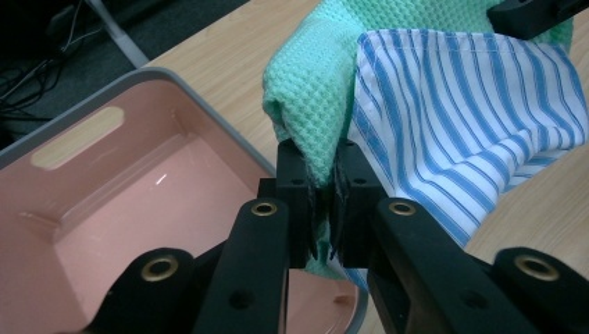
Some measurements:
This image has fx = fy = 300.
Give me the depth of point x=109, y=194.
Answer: Approx. 30.4 cm.
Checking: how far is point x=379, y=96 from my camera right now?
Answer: Approx. 10.5 cm.
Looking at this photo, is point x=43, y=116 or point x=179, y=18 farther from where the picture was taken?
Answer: Point x=179, y=18.
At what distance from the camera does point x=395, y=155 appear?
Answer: Approx. 10.7 cm.
